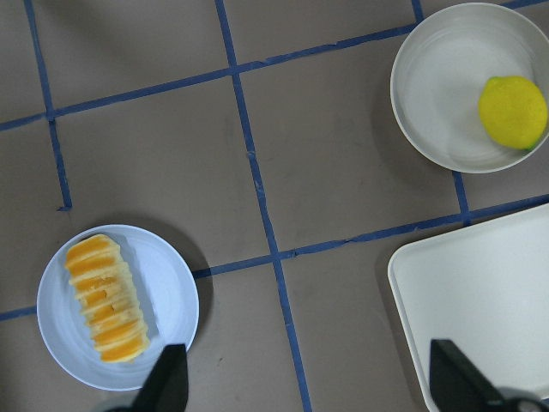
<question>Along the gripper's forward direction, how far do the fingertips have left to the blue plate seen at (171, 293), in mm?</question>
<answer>~331 mm.</answer>
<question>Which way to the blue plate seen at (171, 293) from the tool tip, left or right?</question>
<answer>Left.</answer>
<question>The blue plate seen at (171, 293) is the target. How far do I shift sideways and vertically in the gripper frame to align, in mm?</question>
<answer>Left 143 mm, then down 88 mm.</answer>
